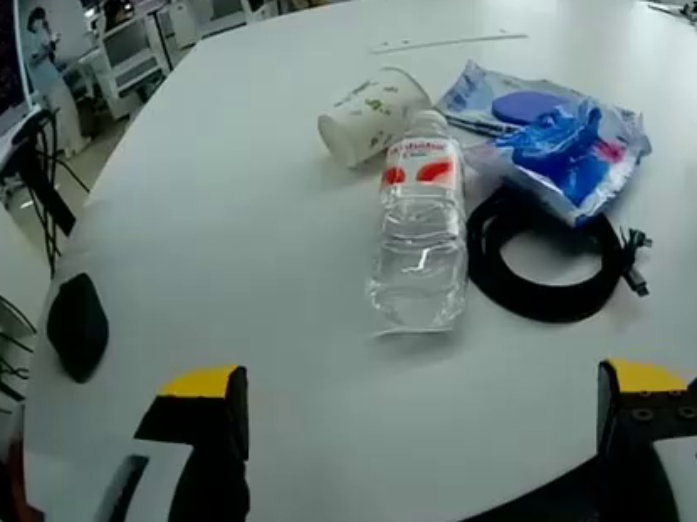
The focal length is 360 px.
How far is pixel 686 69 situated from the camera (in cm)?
35.4

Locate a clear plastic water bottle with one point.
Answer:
[419, 225]

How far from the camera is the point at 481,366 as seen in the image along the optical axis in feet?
0.574

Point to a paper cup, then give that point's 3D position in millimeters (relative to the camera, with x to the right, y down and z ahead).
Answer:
[372,116], at (16, -115, 266)

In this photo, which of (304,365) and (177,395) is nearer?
(177,395)

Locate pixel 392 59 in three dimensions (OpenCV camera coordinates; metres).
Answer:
(0.055, -0.298, 0.464)

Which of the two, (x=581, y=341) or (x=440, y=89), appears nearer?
(x=581, y=341)

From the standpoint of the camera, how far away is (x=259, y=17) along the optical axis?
6.910 ft

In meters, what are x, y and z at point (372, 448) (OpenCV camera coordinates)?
(0.007, 0.095, 0.161)

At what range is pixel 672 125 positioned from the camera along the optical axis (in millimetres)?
262

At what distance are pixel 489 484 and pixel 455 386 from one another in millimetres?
56

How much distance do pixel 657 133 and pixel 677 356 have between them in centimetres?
27.7

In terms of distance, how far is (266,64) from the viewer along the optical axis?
55.4cm

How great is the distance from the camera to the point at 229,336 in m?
0.220

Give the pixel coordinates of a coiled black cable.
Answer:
(546, 261)

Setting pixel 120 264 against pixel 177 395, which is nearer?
pixel 177 395

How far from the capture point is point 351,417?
17.4 cm

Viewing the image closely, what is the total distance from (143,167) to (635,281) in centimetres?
52.0

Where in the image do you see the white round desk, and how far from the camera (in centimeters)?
(244, 217), 29.1 centimeters

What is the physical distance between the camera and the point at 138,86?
2221mm

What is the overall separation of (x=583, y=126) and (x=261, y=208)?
0.274 meters
